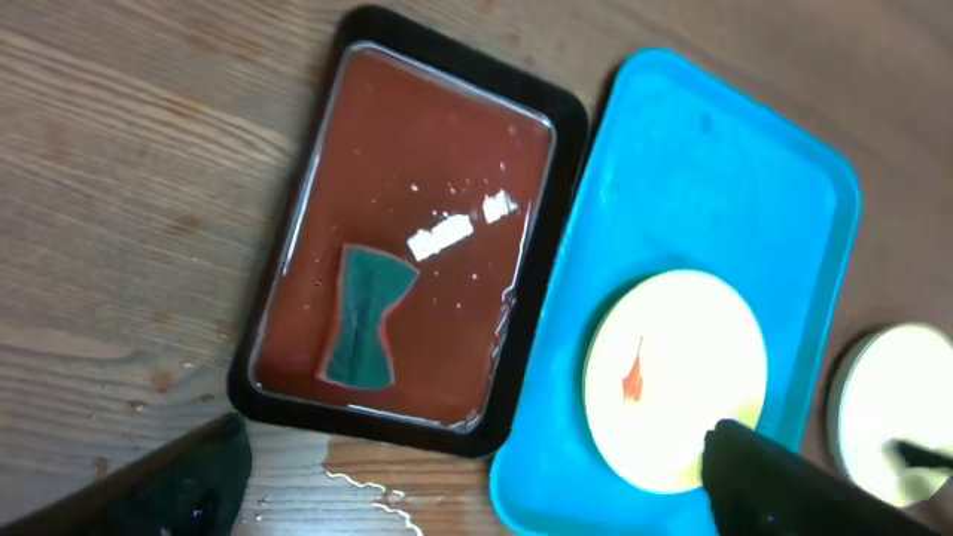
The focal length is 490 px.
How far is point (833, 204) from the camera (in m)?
0.487
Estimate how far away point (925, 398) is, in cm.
52.0
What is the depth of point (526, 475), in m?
0.383
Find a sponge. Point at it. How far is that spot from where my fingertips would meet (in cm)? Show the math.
Where the fingertips would meet: at (473, 440), depth ≈ 9.5 cm
Sponge: at (375, 274), depth ≈ 34.4 cm
Forward = object depth - fingertip depth = 34.4 - 9.5 = 24.9 cm
Right of the fingertips ≈ -7.2 cm
Down from the fingertips ≈ -3.0 cm
Distance = sqrt(forward^2 + right^2 + down^2) = sqrt(24.9^2 + (-7.2)^2 + (-3.0)^2) = 26.1 cm
